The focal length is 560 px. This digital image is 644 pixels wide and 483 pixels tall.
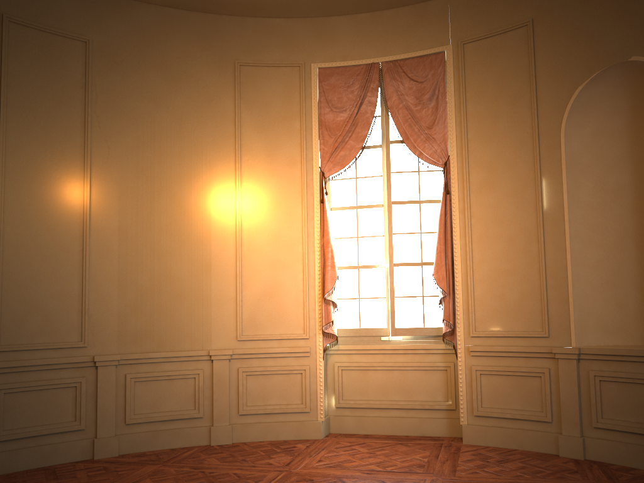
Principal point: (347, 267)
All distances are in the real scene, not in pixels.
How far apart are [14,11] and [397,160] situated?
3623 millimetres

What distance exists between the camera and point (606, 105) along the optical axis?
15.7 feet

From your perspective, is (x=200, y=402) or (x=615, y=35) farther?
(x=200, y=402)

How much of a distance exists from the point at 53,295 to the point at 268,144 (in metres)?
2.42

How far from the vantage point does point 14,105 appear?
15.4 ft

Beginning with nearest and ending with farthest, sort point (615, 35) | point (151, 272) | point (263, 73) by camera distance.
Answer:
point (615, 35) < point (151, 272) < point (263, 73)

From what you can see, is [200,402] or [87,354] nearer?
[87,354]

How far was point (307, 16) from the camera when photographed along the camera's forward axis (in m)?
5.75

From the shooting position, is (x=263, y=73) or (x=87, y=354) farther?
(x=263, y=73)

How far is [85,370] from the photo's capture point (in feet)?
16.1

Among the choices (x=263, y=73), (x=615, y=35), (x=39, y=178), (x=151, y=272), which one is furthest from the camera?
(x=263, y=73)

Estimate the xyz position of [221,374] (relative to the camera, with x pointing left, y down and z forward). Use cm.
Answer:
(121, 102, 532)

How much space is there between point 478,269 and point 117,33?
405cm

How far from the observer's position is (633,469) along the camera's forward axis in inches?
164

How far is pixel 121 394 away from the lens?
504 centimetres

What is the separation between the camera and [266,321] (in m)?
5.49

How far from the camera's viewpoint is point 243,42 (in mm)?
5691

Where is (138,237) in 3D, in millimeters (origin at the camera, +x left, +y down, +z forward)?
(1954, -279, 5213)

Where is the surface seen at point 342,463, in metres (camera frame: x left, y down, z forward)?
(0.04, 1.59, 4.52)

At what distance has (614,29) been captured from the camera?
4.46 m

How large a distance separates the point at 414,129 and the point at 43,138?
3.36 meters

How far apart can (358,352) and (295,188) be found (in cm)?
177

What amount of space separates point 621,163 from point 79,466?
206 inches
